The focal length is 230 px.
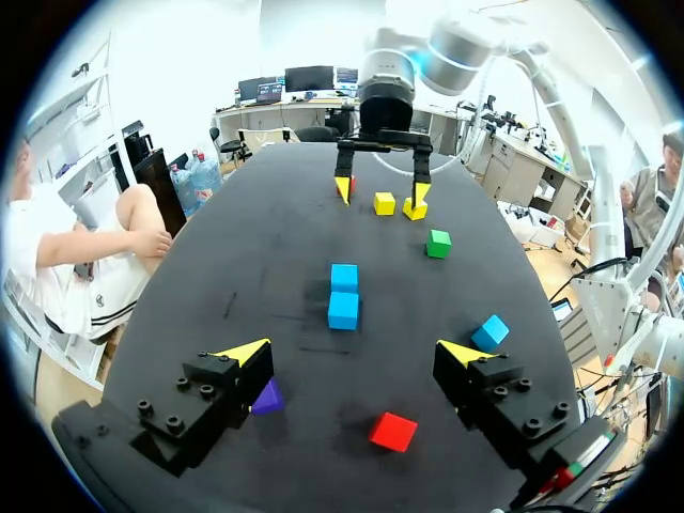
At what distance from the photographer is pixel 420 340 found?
0.782ft

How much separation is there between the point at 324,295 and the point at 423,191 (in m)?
0.18

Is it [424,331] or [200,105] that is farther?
[200,105]

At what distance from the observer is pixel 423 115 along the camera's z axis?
7.566 ft

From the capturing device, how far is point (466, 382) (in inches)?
2.69

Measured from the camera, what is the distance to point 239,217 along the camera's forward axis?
378 mm

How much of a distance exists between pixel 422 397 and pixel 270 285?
0.23 metres

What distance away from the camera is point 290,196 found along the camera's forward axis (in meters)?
0.43

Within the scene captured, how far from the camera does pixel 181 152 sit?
158.6 centimetres

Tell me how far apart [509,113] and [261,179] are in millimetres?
2251

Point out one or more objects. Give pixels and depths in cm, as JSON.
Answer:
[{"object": "purple cube", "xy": [267, 398], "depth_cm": 15.9}]

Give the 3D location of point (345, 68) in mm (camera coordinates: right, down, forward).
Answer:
(-81, -2321, 1971)

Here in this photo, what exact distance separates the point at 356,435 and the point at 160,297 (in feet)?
1.05

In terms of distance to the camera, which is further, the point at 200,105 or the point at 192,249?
the point at 200,105

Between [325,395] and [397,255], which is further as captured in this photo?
[397,255]

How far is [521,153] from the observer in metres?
1.30

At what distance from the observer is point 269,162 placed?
557mm

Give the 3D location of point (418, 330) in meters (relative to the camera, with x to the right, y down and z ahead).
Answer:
(0.077, 0.081, 0.247)
